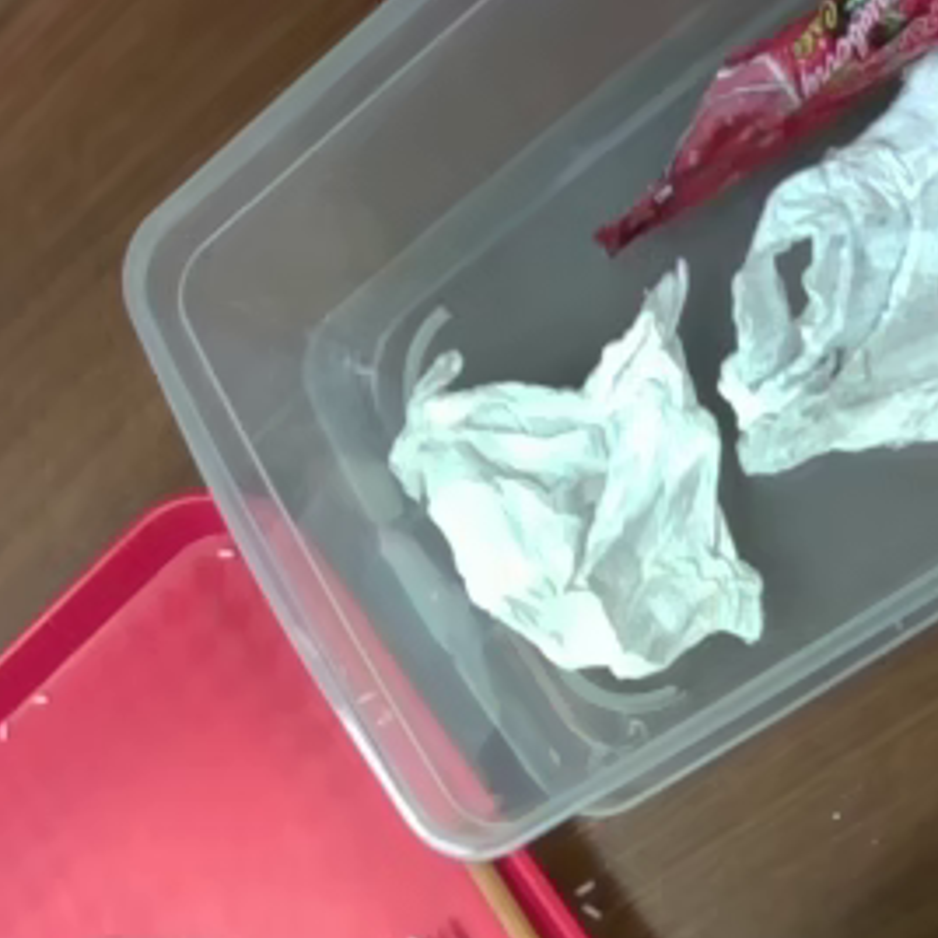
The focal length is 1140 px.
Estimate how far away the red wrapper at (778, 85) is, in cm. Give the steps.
Actual size ~ 3.0 cm
Opposite edges: (752, 47), (810, 131)
Apparent size = sqrt((810 - 752)**2 + (131 - 47)**2) = 102 px
Distance = focal length * actual size / apparent size = 1140 * 3.0 / 102 = 33.5 cm
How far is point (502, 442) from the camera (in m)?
0.337
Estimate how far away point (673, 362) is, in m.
0.324
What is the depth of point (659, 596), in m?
0.330
